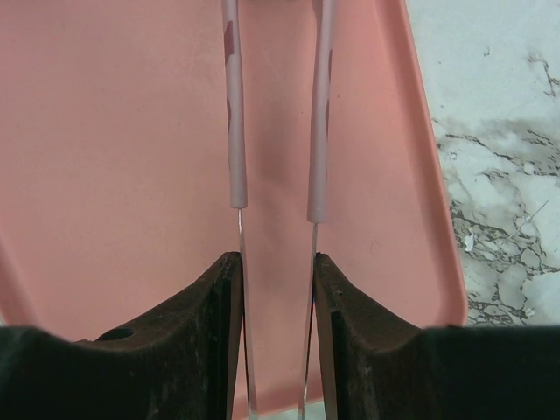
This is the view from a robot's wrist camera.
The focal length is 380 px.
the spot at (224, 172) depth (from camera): 18.3 centimetres
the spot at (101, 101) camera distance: 17.7 centimetres
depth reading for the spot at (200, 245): 19.0 centimetres
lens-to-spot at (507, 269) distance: 19.7 centimetres
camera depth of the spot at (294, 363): 20.4 centimetres
